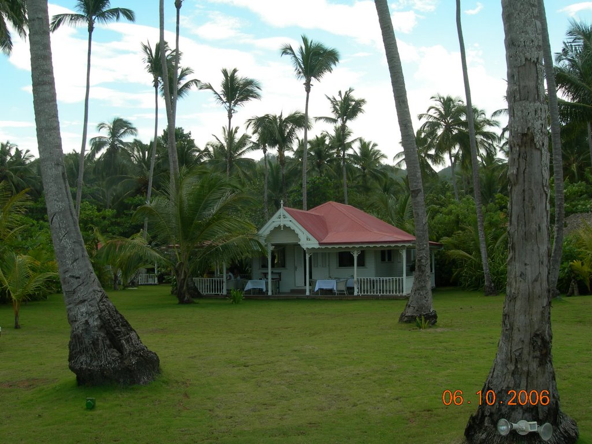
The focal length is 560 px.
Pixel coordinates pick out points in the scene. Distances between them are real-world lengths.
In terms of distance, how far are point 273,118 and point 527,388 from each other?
37.4 metres

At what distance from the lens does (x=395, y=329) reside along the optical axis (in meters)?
13.3

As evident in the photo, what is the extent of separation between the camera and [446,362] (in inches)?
368

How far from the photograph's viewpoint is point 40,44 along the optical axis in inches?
325

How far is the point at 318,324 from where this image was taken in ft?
49.3

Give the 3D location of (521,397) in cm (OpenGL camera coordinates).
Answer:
(209, -163, -520)

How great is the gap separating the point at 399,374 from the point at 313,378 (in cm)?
132

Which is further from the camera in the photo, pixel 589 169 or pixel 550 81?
pixel 589 169

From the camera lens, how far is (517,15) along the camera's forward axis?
5555 mm

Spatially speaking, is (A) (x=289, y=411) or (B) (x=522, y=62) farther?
(A) (x=289, y=411)

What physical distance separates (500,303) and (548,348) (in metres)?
14.9

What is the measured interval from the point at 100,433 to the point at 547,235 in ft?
17.1

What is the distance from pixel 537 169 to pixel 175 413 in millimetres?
5084

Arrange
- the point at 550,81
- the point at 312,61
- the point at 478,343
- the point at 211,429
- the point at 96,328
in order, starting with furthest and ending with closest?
1. the point at 312,61
2. the point at 550,81
3. the point at 478,343
4. the point at 96,328
5. the point at 211,429

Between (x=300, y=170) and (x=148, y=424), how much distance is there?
47174mm

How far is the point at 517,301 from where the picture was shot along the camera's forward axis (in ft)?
17.6

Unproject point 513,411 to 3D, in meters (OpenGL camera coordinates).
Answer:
(2.01, -1.75, -5.17)

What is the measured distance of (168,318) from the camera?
1714 centimetres

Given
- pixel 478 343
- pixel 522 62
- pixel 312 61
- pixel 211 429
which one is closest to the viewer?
pixel 522 62

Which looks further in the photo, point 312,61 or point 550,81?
point 312,61

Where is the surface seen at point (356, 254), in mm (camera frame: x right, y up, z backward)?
(2597, -1391, -23875)

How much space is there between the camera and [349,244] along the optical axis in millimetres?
23953

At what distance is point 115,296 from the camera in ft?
86.1
